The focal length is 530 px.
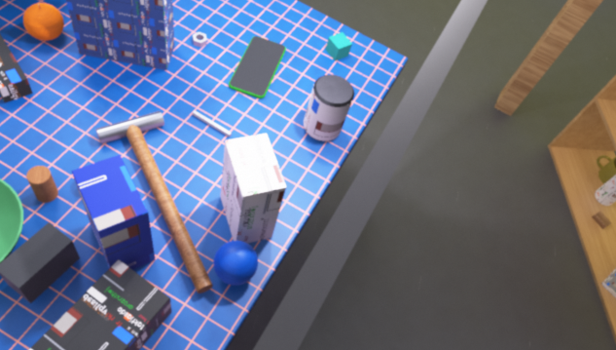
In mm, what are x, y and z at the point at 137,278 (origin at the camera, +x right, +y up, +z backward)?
(-236, -143, -737)

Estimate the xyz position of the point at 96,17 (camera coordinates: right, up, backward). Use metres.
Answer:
(-0.367, 0.274, -0.924)

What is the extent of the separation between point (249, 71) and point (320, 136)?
0.665 ft

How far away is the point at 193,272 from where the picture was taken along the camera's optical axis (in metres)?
0.797

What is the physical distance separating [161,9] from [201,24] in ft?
0.692

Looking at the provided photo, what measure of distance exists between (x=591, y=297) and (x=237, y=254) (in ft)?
4.344

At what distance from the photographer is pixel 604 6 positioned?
2.491 meters

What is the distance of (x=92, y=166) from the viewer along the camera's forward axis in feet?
2.326

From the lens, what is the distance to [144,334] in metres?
0.725

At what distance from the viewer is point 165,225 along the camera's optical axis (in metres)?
0.854

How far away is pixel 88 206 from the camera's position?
0.678 meters

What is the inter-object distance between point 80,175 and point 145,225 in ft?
0.349

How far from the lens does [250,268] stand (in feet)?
2.573

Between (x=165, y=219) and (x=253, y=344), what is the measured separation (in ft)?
2.145

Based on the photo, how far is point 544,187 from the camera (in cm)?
183.1

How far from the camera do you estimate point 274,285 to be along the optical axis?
1.469m

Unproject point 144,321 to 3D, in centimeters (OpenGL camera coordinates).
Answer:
(-21.7, -19.4, -70.9)
